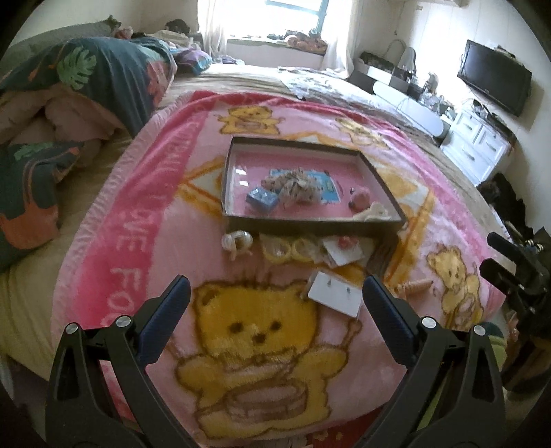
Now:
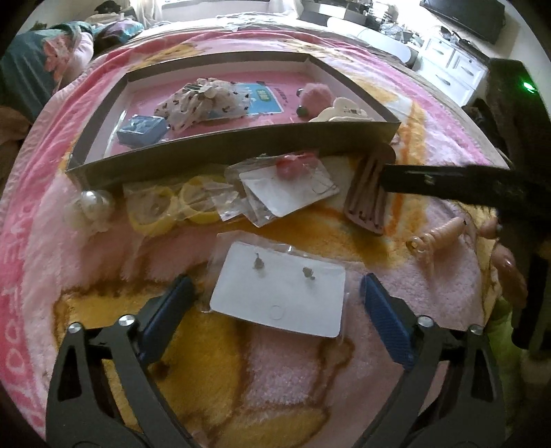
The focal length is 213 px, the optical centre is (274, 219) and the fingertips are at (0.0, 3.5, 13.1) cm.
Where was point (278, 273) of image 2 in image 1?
[336, 287]
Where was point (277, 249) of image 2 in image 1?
[337, 278]
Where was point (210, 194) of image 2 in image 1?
[308, 249]
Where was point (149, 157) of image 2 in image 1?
[277, 223]
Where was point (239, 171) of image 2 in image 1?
[323, 241]
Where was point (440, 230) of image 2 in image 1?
[414, 283]
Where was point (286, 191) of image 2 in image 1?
[342, 254]
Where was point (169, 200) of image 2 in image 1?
[287, 248]
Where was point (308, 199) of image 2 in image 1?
[351, 259]
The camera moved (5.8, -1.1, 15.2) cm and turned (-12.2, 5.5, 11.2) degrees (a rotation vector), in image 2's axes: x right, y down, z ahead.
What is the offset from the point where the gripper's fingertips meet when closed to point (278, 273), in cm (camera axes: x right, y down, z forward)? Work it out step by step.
Match in image 1: (336, 287)
Lens distortion: too large to triangulate
Depth by eye: about 10.3 cm
Right of the camera = (x - centre x) * depth / focal length = (278 - 274) * 10.3 / 213 = 0.2 cm
Down from the camera = (y - centre y) * depth / focal length = (273 - 219) * 10.3 / 213 = 2.6 cm
From the fingertips = (right, down, depth) - fingertips = (0.2, 2.6, 10.3) - (0.0, 3.5, 13.1) = (0.2, -0.9, -2.8) cm
Between the fingers? maybe
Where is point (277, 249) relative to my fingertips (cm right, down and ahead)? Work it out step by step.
Match in image 1: (337, 278)
Lens distortion: too large to triangulate
Depth by eye: about 11.4 cm
Right of the camera = (x - centre x) * depth / focal length = (277 - 274) * 11.4 / 213 = 0.2 cm
Down from the camera = (y - centre y) * depth / focal length = (249 - 219) * 11.4 / 213 = 1.6 cm
From the fingertips = (right, down, depth) - fingertips = (0.2, 1.6, 11.4) - (0.0, 3.5, 13.1) = (0.2, -1.9, -1.7) cm
Between the fingers? no
